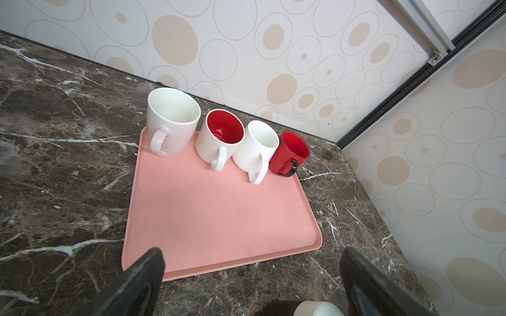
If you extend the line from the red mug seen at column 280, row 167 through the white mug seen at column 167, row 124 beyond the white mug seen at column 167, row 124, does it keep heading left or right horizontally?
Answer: left
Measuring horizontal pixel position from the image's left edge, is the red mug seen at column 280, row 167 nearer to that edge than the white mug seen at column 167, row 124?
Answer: no
